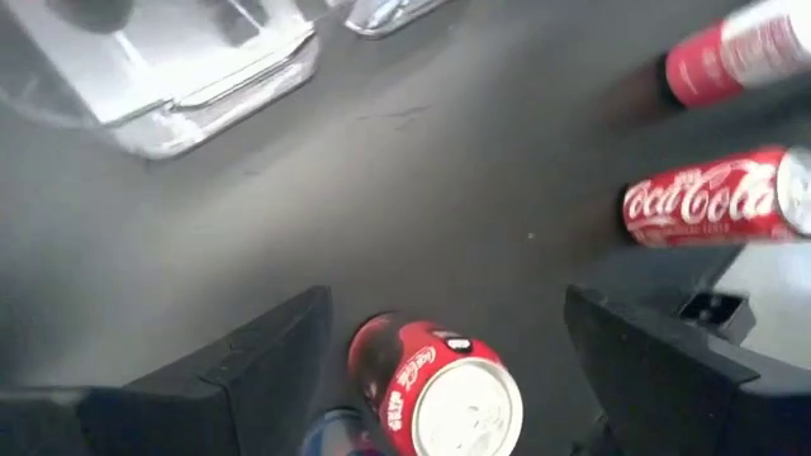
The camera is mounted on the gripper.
If a tool must reach the Coke can located at x=733, y=200 from the side not facing the blue can located at x=336, y=437, is that right or left, from the camera's view?
Answer:
right
From the camera's view, which side of the gripper, right or left, is opposite the side the Coke can located at x=733, y=200 is on?
Answer:
left
